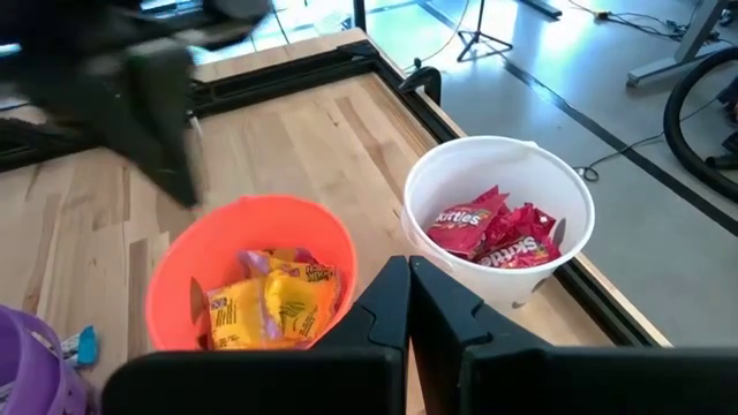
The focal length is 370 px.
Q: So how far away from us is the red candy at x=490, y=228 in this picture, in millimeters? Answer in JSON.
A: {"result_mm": 322}
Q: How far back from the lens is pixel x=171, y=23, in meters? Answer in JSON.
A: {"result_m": 0.186}
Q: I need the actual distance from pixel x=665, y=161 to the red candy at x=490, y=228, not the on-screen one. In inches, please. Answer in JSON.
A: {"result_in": 72.7}
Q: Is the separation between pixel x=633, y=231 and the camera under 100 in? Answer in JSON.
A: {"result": true}
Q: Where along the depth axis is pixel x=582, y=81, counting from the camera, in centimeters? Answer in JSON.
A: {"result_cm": 216.6}
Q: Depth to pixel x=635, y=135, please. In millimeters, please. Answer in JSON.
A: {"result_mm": 1822}
